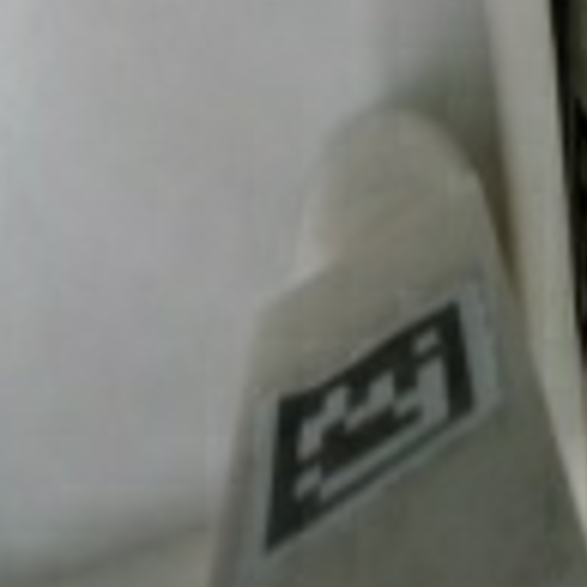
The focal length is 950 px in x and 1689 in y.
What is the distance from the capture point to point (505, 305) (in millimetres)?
94

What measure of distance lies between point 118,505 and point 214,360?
0.073ft

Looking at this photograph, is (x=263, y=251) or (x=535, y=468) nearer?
(x=535, y=468)

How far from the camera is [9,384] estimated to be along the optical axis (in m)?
0.167

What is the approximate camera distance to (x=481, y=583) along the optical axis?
6.5 cm

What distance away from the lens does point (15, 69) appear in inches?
6.18

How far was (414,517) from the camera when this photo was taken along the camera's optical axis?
75 mm

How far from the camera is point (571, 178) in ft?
0.492

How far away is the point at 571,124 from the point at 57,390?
88mm

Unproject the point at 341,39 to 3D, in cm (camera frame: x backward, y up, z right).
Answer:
(-15.2, 2.2, 0.8)

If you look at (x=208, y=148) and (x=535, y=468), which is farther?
(x=208, y=148)

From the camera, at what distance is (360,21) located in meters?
0.151

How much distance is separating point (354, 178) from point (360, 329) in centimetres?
4.5

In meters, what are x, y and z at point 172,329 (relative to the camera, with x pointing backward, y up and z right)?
(-0.163, -0.003, -0.020)

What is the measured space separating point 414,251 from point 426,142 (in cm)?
3.2

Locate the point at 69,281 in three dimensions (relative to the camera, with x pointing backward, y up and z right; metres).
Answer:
(-0.163, 0.001, -0.035)

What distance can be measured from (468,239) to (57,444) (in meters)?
0.084

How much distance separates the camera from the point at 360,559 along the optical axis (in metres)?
0.075

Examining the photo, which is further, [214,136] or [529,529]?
[214,136]

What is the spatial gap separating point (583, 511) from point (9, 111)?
95 millimetres

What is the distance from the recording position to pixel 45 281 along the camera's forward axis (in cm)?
16.3
